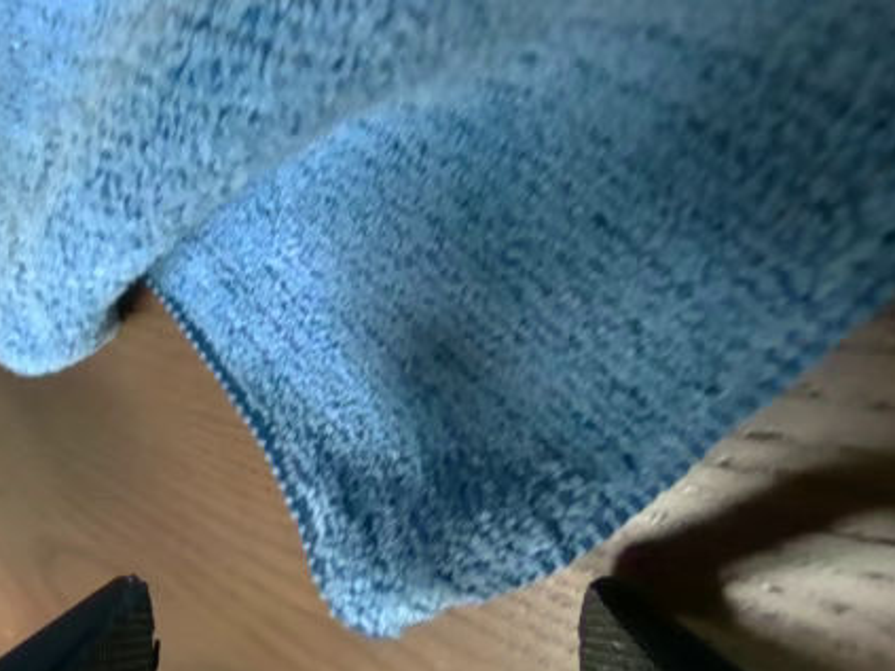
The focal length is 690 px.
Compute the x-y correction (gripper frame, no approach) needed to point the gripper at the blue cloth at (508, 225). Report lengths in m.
Right 0.019 m; up 0.053 m.
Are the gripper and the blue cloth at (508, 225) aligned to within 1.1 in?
Nope.
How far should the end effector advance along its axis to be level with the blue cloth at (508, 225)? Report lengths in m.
Approx. 0.014 m.
